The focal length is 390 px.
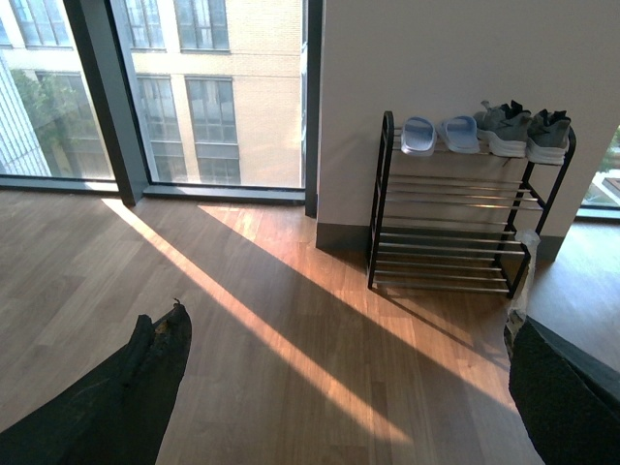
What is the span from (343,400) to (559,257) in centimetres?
98.3

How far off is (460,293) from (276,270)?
58.4 centimetres

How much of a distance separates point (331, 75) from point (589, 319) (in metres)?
1.019

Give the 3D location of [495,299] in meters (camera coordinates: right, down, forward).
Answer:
(0.560, 0.186, 1.159)

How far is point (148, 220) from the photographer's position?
156.1cm

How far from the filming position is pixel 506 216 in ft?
4.252

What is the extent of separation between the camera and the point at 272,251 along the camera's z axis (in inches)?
54.32

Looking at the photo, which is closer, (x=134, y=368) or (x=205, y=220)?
(x=134, y=368)

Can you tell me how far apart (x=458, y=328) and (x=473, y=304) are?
4.87 inches

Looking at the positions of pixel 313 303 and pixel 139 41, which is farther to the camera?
pixel 139 41

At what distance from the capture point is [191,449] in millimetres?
793

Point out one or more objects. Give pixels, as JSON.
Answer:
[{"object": "shoe rack", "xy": [455, 218]}, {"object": "dark window frame post", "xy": [108, 87]}]

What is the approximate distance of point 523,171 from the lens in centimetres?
121.8

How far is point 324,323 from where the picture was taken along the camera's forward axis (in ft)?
3.536

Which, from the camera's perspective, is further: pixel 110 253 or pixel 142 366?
pixel 110 253

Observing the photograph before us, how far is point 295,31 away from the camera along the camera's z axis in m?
1.440

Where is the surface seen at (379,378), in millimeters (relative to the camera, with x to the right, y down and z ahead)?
(167, 338, 929)

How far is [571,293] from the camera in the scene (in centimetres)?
119.3
